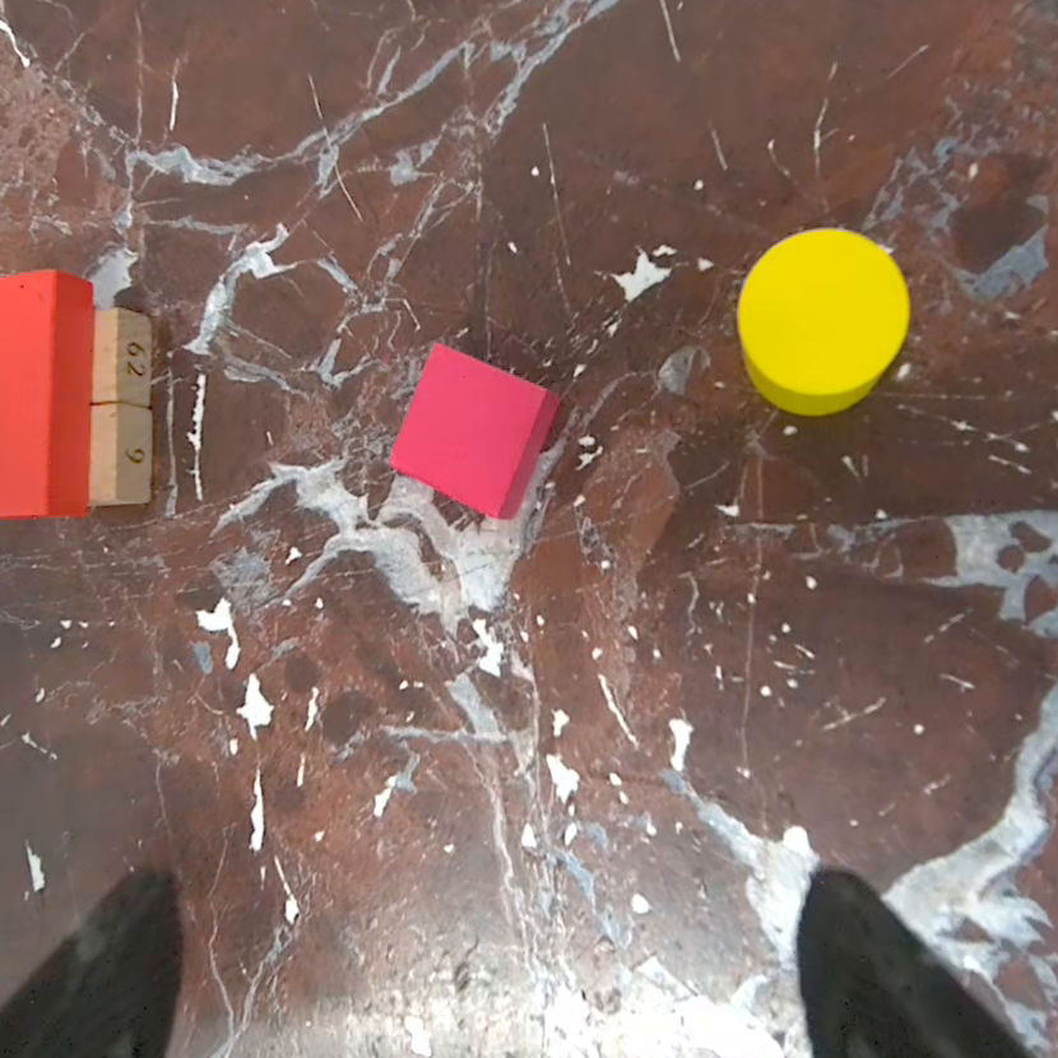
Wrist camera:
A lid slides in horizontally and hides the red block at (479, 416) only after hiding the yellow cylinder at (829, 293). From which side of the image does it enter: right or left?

right

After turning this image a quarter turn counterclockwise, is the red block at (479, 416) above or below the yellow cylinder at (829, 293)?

below

